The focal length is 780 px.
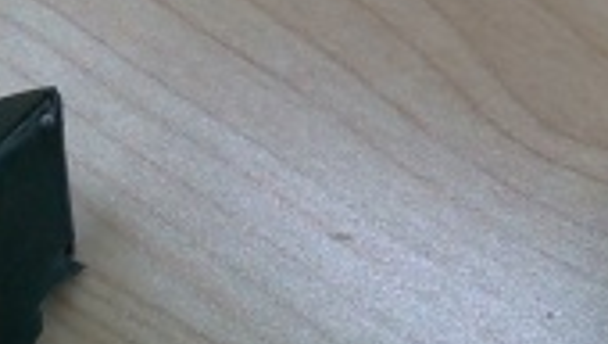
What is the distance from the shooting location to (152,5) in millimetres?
118

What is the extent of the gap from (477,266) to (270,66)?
0.134ft

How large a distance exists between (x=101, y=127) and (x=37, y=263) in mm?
33

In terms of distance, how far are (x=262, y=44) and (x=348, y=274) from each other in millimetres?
36

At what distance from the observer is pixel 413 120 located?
11.1 cm

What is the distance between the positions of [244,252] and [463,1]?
51mm

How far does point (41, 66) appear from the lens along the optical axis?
11.5cm

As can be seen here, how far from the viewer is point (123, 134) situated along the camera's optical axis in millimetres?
111

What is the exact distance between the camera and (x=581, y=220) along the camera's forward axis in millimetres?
106

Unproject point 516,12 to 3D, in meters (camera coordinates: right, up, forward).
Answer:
(0.033, 0.025, 0.117)

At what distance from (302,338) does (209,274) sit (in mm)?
15

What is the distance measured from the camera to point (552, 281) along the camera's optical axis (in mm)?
103

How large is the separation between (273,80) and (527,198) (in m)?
0.04

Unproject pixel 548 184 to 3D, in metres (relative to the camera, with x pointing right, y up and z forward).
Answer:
(0.034, -0.002, 0.107)

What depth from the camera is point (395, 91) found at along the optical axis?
0.11 m

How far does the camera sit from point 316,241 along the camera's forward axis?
10.5 centimetres

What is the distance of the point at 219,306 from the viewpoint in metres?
0.10

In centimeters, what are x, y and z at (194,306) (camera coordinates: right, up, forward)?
(-1.4, -1.7, 10.2)
